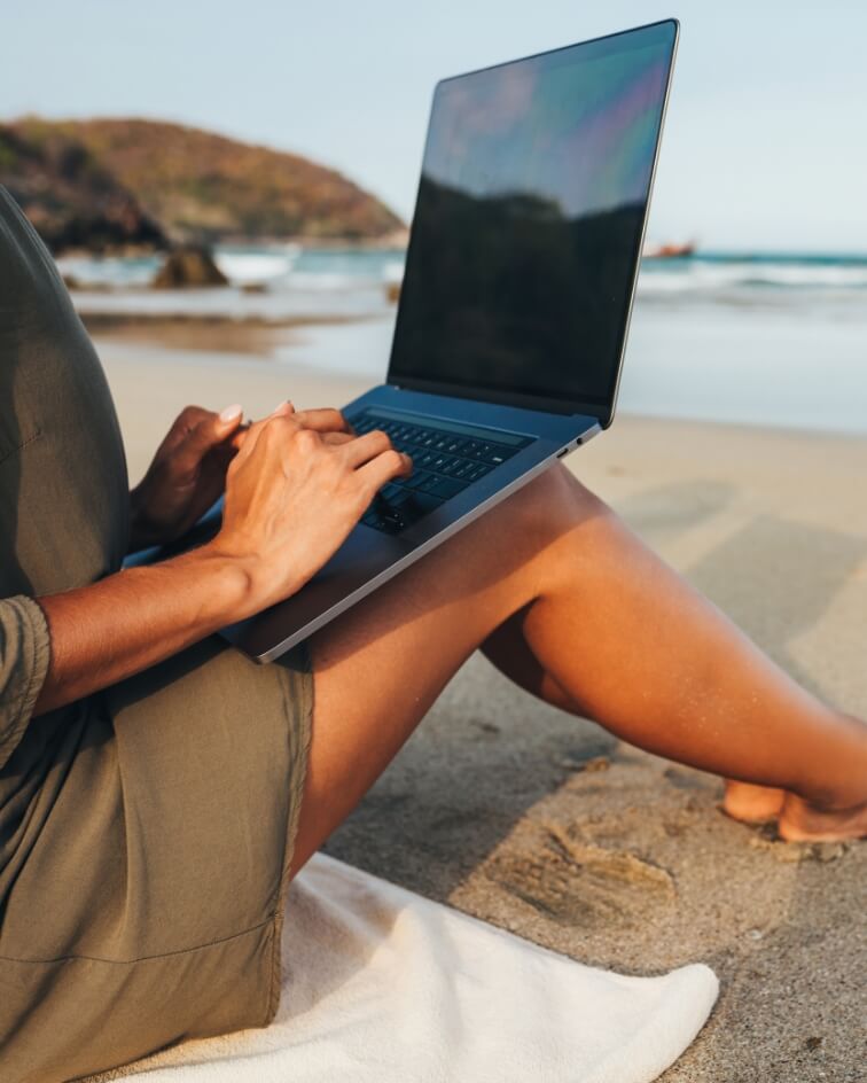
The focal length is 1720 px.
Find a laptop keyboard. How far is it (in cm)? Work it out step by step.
Pixel: (431, 465)
Edges: (362, 515), (528, 437)
Size in pixels = √((528 − 362)² + (515 − 437)²) = 183 px
Actual size ≈ 10.4 cm
Depth = focal length × actual size ÷ size in pixels = 1720 × 10.4 ÷ 183 = 97.7 cm
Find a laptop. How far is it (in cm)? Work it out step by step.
Pixel: (502, 300)
Edges: (273, 657), (622, 33)
Size in pixels = √((622 − 273)² + (657 − 33)²) = 715 px
Actual size ≈ 42.7 cm
Depth = focal length × actual size ÷ size in pixels = 1720 × 42.7 ÷ 715 = 102.7 cm
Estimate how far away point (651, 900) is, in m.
1.13
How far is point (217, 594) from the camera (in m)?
0.83
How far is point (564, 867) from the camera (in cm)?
117.7
